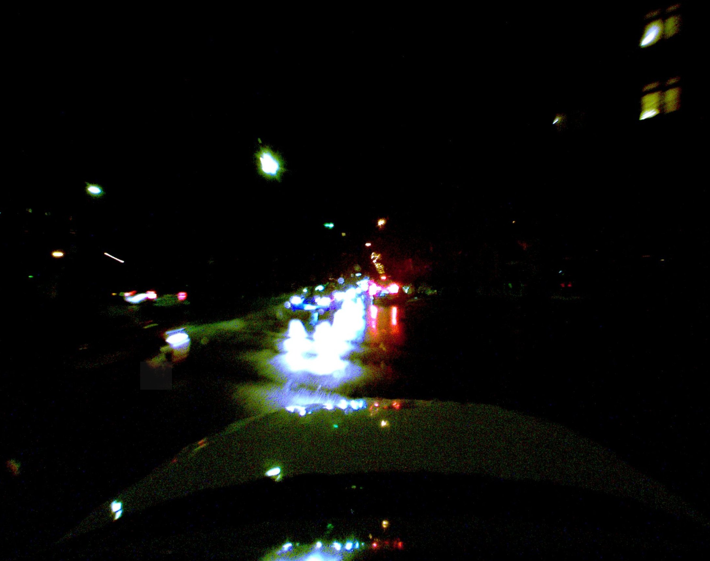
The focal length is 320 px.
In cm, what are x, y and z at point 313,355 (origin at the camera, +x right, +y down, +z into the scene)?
(-82, 150, 661)

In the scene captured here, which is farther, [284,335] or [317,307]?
[317,307]

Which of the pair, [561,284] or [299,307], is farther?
[561,284]

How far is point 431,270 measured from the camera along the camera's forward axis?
57.5 m

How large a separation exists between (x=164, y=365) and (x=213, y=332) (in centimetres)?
479

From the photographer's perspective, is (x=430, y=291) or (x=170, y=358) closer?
(x=170, y=358)

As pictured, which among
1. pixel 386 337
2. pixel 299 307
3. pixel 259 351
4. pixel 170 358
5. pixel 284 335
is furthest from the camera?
pixel 299 307

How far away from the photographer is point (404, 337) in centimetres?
803

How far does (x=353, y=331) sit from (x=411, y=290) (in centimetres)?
2215

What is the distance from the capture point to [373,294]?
77.5 feet

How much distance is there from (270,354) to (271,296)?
28.4m

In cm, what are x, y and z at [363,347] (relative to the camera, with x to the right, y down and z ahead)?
(23, 144, 695)

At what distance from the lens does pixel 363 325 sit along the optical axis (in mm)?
10712

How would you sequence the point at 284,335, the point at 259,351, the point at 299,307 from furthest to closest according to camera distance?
the point at 299,307, the point at 284,335, the point at 259,351

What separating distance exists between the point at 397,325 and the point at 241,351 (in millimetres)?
5129

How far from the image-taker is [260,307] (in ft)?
153

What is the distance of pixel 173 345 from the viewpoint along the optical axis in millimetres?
5286

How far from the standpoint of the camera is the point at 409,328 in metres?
9.58

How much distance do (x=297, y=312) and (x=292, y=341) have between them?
5995mm

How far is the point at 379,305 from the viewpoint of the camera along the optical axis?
76.9 feet

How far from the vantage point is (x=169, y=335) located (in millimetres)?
5204

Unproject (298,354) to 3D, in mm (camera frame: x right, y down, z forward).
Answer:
(-1118, 1481, 6594)

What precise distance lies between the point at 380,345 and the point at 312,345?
5.05 feet
